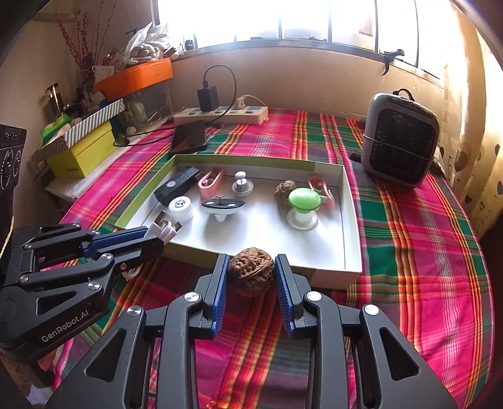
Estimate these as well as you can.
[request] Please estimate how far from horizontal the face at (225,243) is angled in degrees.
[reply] 0
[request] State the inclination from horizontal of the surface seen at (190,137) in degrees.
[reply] 1
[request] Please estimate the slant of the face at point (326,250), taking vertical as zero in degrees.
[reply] 88
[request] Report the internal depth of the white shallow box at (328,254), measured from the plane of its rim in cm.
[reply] 3.4
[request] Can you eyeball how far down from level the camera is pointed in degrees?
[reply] 44
